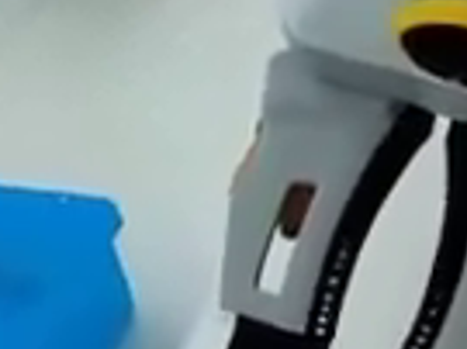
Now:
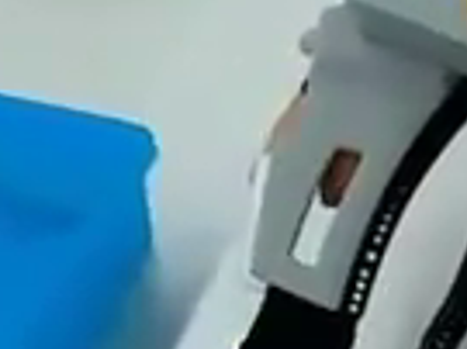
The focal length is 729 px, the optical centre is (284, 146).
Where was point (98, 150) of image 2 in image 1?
[77, 227]
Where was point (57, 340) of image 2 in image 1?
out of view
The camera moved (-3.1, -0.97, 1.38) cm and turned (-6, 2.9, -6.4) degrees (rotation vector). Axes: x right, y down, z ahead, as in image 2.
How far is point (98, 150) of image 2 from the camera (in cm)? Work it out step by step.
Match in image 1: (77, 227)
Lens distortion: too large to triangulate
Estimated depth ≈ 26.2 cm
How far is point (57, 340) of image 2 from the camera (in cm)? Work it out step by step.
Match in image 1: out of view, so can't triangulate
Estimated depth ≈ 21.4 cm
